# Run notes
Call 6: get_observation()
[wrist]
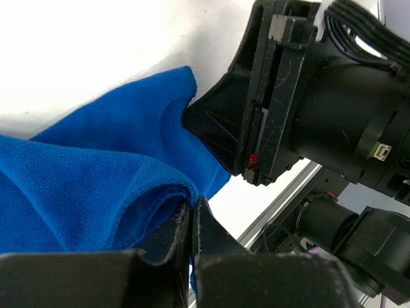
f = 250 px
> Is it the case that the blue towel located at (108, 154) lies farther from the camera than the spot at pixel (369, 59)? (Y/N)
Y
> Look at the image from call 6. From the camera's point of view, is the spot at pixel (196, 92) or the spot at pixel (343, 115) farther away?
The spot at pixel (196, 92)
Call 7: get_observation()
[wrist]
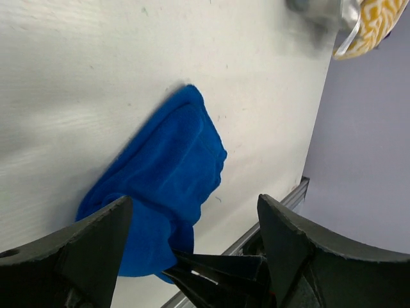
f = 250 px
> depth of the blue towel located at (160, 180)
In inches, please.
About 9.7 inches
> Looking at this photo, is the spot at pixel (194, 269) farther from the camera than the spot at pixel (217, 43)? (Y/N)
N
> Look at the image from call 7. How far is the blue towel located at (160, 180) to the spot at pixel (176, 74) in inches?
About 4.1 inches
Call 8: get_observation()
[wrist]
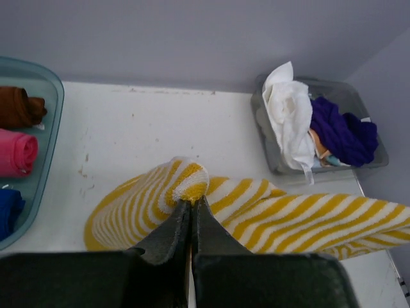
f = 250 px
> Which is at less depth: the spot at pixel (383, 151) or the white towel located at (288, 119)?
The white towel located at (288, 119)
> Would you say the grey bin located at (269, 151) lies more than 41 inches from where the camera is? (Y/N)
N
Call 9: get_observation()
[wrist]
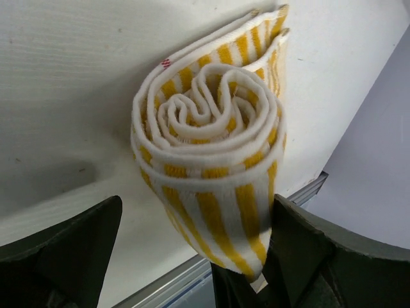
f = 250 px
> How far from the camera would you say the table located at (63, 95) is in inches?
About 4.6 inches
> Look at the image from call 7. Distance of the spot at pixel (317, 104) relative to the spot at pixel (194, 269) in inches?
About 22.0 inches
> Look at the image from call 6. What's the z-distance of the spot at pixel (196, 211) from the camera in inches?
About 4.5 inches
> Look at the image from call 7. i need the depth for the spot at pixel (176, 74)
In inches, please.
About 9.7 inches
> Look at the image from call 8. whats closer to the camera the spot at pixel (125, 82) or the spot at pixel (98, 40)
The spot at pixel (98, 40)
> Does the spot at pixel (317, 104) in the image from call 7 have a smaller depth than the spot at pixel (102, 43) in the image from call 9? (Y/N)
N
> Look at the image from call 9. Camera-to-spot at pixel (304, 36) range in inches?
About 9.4 inches
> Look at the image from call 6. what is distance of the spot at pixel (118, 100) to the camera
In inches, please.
About 7.2 inches
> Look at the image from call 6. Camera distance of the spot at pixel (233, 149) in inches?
About 6.8 inches
